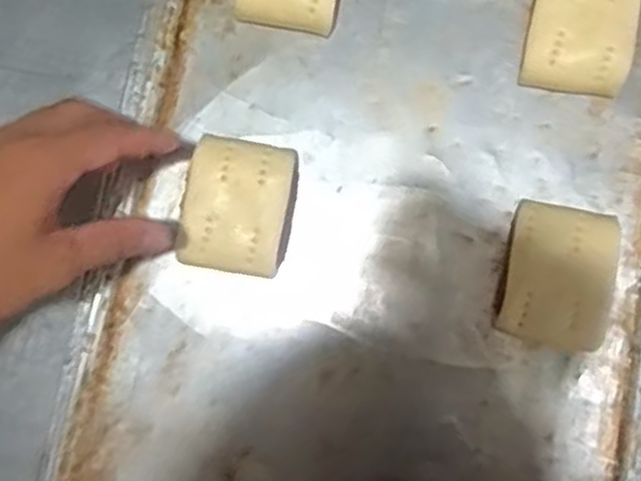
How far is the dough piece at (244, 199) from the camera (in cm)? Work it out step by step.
Edges: (249, 142), (224, 273)
Real size ≈ 7.9 cm
Size in the image = sqrt((249 - 224)^2 + (273 - 142)^2) = 133 px
Focal length ≈ 780 px
Depth = focal length * real size / size in the image = 780 * 7.9 / 133 = 46.3 cm
